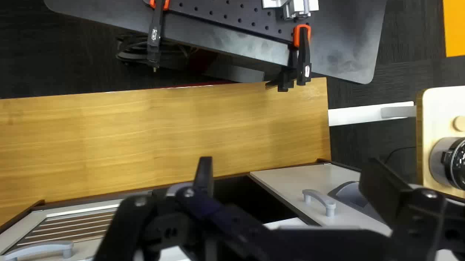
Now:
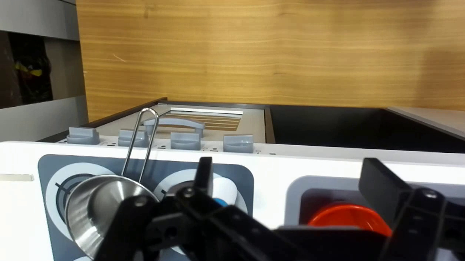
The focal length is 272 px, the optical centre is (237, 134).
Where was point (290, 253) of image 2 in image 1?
on the gripper
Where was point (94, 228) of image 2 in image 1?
out of view
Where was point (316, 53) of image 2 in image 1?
[188, 136]
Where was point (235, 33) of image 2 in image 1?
[110, 128]
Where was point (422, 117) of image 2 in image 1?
[268, 184]
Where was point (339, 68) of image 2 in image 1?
[208, 145]
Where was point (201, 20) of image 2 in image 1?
[73, 120]
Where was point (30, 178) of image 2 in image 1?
out of view
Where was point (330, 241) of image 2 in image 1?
on the gripper
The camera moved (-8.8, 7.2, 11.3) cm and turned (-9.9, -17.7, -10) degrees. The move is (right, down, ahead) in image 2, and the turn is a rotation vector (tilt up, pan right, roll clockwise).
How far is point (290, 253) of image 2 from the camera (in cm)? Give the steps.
Same point in image 1: it moves with the camera, so can't triangulate
Depth by eye ≈ 7.4 cm
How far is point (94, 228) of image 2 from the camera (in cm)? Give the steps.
Same point in image 1: out of view, so can't triangulate
Depth by eye ≈ 32.6 cm
